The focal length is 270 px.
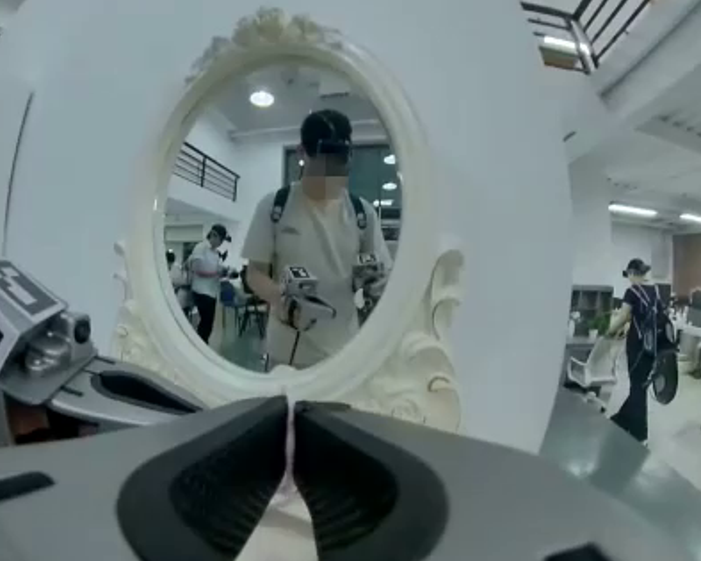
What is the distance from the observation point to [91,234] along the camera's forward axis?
427 mm

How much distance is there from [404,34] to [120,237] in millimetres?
655

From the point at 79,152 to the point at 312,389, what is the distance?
81.2cm

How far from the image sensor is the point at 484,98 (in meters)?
0.37

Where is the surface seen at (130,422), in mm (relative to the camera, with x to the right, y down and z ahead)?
(-113, 80, 105)

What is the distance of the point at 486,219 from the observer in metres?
0.37

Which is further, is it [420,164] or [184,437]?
[420,164]

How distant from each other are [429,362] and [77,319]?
1.288 ft

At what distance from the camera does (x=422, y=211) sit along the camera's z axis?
359 millimetres

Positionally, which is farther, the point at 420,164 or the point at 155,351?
the point at 155,351

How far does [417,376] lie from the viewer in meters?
0.38

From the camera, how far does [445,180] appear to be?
0.36 metres

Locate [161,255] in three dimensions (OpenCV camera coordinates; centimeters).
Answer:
(-37.4, -4.7, 44.8)

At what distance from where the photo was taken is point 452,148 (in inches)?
14.29

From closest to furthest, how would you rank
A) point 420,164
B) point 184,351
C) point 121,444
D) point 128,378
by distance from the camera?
point 121,444
point 128,378
point 420,164
point 184,351

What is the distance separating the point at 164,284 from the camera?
447 mm

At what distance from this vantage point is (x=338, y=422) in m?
0.09

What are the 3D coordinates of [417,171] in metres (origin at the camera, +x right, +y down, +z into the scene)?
(0.094, -0.145, 0.355)

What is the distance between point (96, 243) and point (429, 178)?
66.9cm

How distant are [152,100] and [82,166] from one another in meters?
0.28

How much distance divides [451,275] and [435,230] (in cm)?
6.2

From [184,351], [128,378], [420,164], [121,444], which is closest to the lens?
[121,444]
